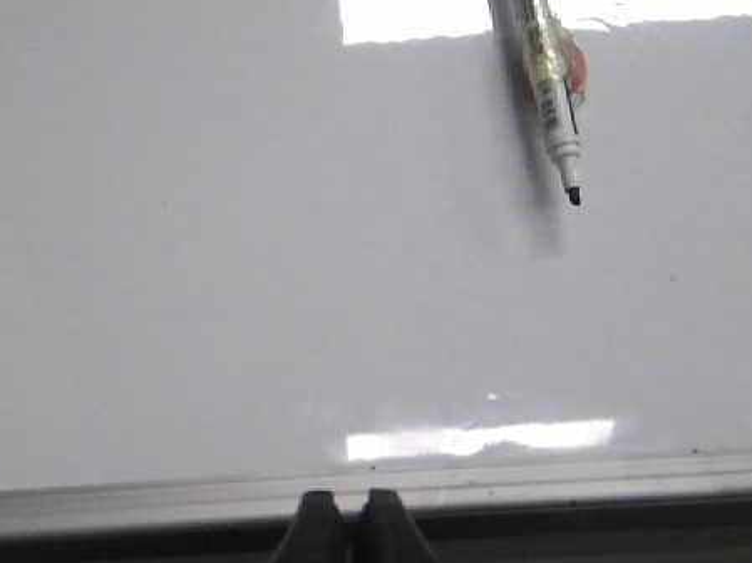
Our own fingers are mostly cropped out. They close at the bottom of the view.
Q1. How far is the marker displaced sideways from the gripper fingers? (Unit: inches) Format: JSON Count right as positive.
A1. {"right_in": 3.5}

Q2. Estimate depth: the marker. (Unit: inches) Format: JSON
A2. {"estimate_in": 14.2}

